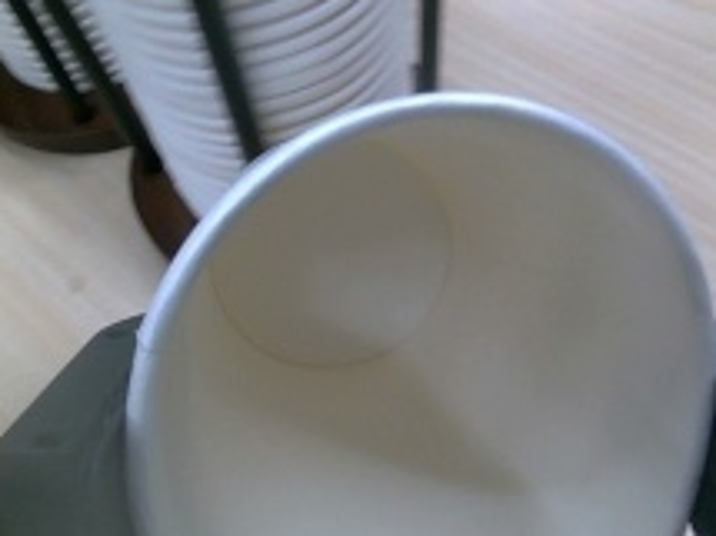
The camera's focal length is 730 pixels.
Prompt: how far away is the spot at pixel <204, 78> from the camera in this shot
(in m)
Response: It's roughly 0.16 metres from the lens.

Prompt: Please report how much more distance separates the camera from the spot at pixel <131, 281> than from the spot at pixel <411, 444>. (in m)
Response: My estimate is 0.11 metres.

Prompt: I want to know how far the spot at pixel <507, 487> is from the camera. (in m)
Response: Close to 0.11 metres.

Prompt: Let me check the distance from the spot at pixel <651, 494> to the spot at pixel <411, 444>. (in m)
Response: approx 0.04 metres

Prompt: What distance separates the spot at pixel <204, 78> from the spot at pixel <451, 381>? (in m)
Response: Around 0.08 metres, point to point.

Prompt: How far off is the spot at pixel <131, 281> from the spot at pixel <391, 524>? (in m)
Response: I'd say 0.15 metres.

